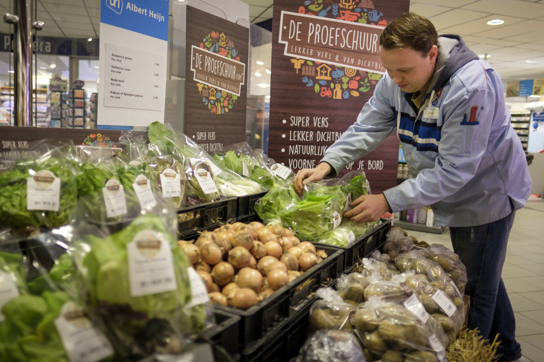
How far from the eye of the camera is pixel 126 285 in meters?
0.70

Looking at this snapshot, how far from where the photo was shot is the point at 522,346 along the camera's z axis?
8.77 ft

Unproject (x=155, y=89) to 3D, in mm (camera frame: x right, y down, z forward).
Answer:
(-761, -599, 2498)

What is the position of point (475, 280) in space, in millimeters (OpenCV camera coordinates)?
(1037, 508, 2002)

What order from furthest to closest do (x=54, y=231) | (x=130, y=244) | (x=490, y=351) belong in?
1. (x=490, y=351)
2. (x=54, y=231)
3. (x=130, y=244)

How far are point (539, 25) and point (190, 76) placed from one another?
8.07 meters

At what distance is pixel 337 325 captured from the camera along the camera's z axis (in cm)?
116

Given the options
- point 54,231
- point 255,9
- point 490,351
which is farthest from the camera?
point 255,9

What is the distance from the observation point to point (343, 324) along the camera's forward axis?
1171 millimetres

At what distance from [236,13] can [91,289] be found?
3.38m

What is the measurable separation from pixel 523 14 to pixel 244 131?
21.4ft

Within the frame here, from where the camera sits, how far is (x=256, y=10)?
283 inches

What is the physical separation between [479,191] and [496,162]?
6.2 inches

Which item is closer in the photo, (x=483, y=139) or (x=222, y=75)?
(x=483, y=139)

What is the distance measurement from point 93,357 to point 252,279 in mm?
529

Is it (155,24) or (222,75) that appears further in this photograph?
(222,75)

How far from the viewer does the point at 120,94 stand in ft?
7.56

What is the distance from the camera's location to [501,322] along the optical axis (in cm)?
214

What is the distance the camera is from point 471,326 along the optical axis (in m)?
2.01

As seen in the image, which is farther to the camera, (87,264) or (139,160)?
(139,160)

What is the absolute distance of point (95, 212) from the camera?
1129 millimetres

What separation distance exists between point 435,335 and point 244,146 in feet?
5.59

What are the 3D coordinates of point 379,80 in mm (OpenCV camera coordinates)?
(764, -719, 2781)
